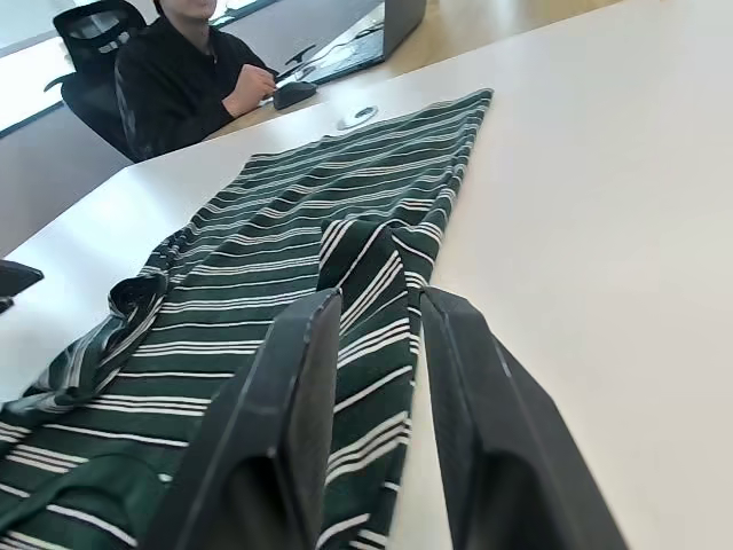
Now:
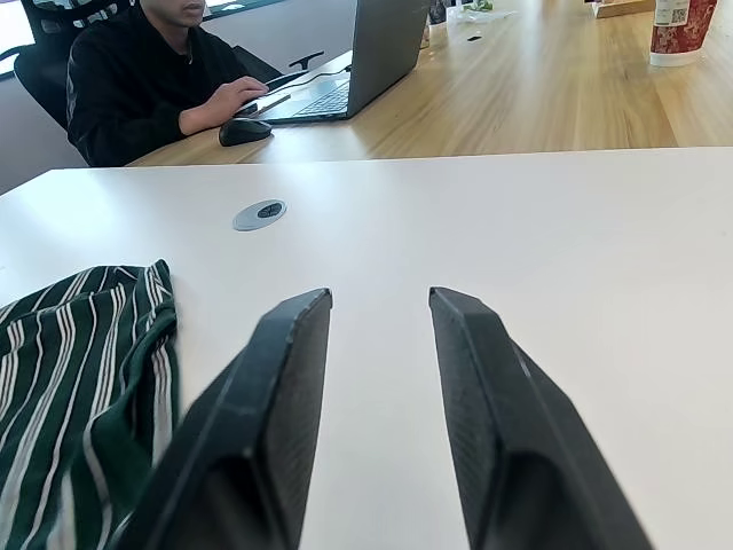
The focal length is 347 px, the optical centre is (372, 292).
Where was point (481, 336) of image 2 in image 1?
on the gripper
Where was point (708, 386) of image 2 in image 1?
out of view
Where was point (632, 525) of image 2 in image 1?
on the gripper
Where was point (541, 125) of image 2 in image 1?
[566, 7]
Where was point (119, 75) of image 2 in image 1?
[162, 82]
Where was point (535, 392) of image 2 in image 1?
on the gripper
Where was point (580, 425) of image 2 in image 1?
on the gripper
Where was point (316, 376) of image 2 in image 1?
on the gripper
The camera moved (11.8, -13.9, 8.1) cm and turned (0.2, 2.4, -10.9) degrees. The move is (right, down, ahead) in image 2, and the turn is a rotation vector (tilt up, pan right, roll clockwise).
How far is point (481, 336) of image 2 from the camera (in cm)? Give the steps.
Match in image 1: it moves with the camera, so can't triangulate
Depth ≈ 6.9 cm
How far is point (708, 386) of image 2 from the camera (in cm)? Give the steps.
Match in image 1: out of view, so can't triangulate
Depth ≈ 15.5 cm
